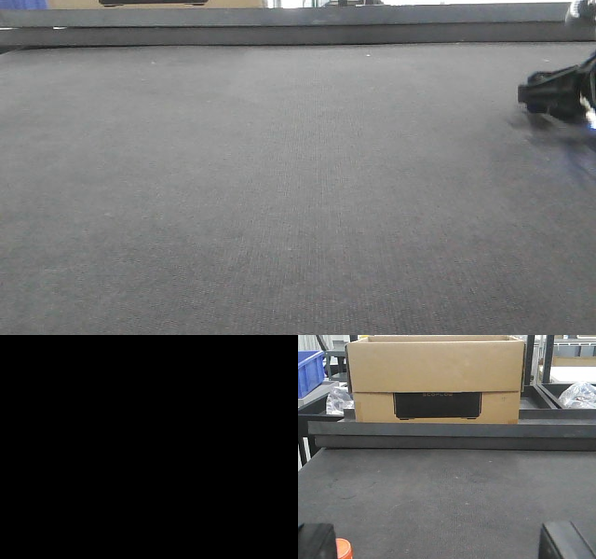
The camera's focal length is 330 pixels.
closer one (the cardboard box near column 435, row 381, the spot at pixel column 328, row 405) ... The cardboard box near column 435, row 381.
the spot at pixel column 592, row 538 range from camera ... 22.3 inches.
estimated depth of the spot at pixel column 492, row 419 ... 36.1 inches.
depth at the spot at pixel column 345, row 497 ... 27.3 inches.
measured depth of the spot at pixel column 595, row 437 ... 35.1 inches.
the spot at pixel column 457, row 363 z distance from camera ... 33.7 inches.
